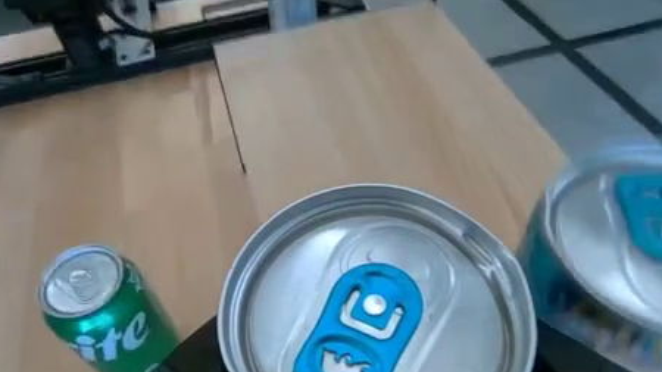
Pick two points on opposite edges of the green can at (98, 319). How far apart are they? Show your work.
Physical size ≈ 6.3 cm
Edges: (70, 348), (142, 276)
Size in pixels = √((142 − 70)² + (348 − 276)²) = 102 px
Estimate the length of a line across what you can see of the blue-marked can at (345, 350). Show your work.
Physical size ≈ 5.3 cm
Edges: (223, 352), (534, 348)
Size in pixels = √((534 − 223)² + (352 − 348)²) = 311 px
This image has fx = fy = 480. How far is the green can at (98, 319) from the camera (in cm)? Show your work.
Depth = focal length × physical size / size in pixels = 480 × 6.3 / 102 = 29.6 cm
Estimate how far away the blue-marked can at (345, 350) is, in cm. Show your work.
Depth = focal length × physical size / size in pixels = 480 × 5.3 / 311 = 8.2 cm
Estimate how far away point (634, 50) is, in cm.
184.4
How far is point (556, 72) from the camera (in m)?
1.80
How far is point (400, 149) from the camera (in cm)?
32.5
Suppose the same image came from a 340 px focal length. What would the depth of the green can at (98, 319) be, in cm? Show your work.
Depth = focal length × physical size / size in pixels = 340 × 6.3 / 102 = 21.0 cm
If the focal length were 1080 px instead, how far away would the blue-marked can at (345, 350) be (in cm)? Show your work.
Depth = focal length × physical size / size in pixels = 1080 × 5.3 / 311 = 18.4 cm
